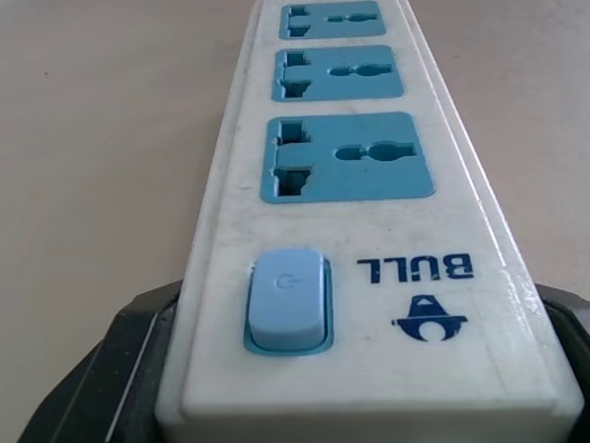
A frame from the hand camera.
> Say how much deeper the spot at (244, 222) sits than the spot at (589, 383). I need it in centimeters.
2.6 cm.
> What is the depth value of the spot at (489, 39)? I need it in centimeters.
22.1 cm.
> In this picture, how far from the camera is the spot at (569, 150)? I need it in centimeters.
15.7 cm.
> Give me the depth of the spot at (454, 361). I need it in centimeters.
6.8 cm.
> How far into the scene is the spot at (253, 133), counting from the camera? I need it in centimeters.
11.5 cm.
